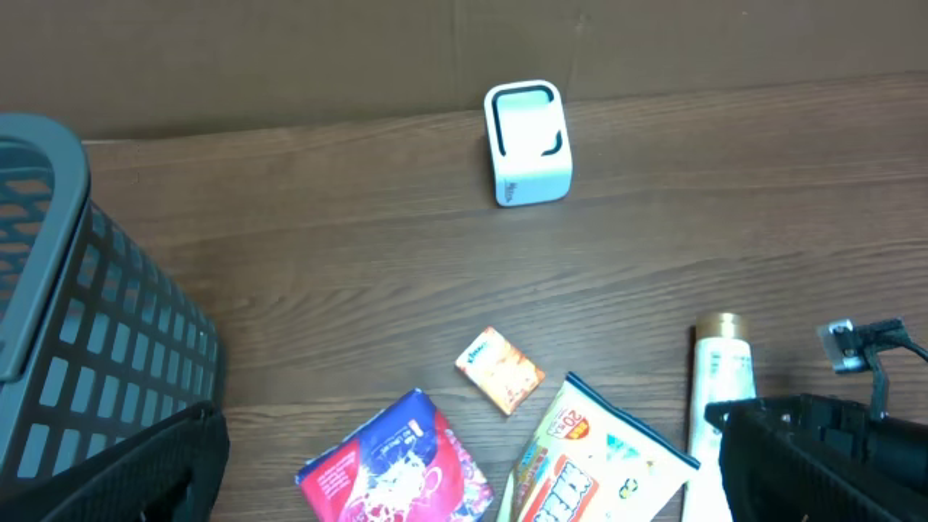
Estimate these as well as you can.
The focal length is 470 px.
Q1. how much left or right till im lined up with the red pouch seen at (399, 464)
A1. 0.056 m left

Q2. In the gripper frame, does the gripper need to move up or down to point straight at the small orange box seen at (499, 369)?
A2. down

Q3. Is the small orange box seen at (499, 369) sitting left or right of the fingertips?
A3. right

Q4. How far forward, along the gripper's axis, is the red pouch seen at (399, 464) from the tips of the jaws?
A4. roughly 0.211 m

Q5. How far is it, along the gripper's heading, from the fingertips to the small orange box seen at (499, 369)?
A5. roughly 0.303 m

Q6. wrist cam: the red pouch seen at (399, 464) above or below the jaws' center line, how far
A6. 0.257 m down

